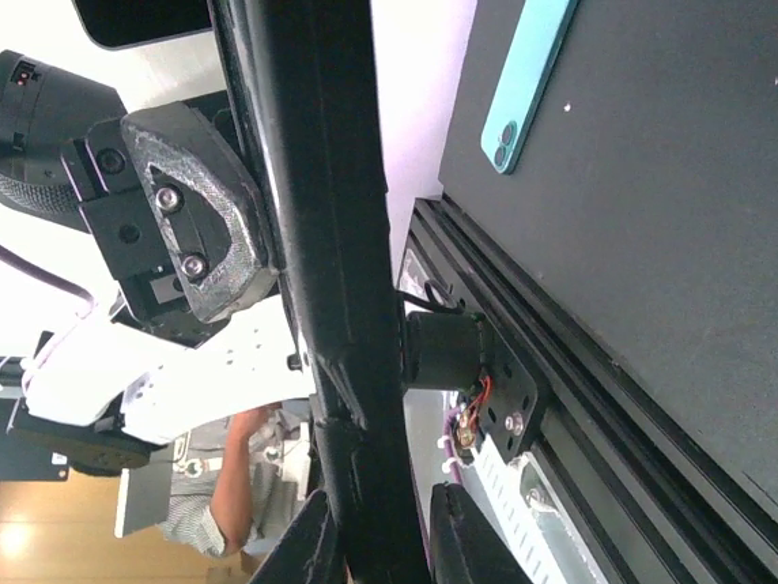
Relative to where the hand is now, is the teal phone seen at (543, 26) left or right? right
What is the remaining forward travel for the fingers to reach the teal phone seen at (543, 26)? Answer in mm. Roughly is fine. Just the number. 366
